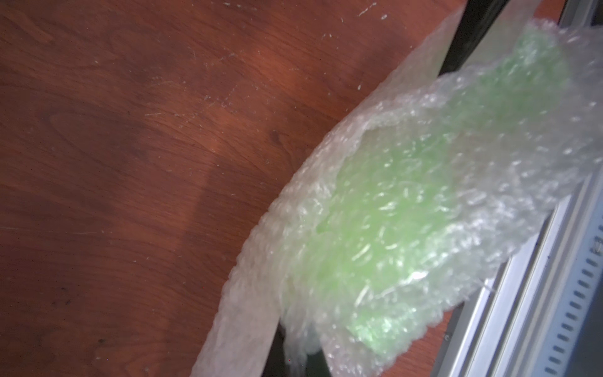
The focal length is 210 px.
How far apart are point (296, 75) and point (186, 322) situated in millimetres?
187

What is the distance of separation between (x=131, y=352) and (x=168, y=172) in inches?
4.79

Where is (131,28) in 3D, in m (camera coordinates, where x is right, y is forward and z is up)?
(-0.108, 0.137, 0.100)

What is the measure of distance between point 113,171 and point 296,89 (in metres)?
0.14

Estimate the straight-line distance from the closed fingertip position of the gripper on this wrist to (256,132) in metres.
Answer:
0.11

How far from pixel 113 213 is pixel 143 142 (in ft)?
0.16

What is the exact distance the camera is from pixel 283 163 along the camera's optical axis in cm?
15.7

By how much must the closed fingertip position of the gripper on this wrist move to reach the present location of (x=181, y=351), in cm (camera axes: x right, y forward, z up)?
(-8.5, 5.9, -5.8)

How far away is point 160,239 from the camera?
147 millimetres

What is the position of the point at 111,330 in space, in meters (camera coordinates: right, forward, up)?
(-0.129, 0.145, -0.089)

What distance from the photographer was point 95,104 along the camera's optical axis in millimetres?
136

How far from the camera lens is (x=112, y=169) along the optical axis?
140 mm

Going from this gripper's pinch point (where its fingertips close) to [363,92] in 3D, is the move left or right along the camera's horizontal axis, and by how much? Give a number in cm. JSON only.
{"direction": "right", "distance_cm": 5.1}

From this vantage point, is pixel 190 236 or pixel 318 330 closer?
pixel 318 330

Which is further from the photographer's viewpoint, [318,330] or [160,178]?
[160,178]

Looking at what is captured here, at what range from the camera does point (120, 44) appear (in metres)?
0.14

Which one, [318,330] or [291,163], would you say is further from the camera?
[291,163]

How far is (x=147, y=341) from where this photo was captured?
150 millimetres

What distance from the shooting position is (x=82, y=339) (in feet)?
0.47

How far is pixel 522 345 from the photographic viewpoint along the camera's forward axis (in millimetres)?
206

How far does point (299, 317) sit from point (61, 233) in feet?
0.55

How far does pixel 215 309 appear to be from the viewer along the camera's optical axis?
156 mm

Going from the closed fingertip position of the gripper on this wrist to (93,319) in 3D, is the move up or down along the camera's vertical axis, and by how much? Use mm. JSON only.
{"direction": "down", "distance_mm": 30}

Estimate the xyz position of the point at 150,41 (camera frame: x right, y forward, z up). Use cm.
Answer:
(-9.7, 13.9, 9.3)

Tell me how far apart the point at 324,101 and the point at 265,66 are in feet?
0.16
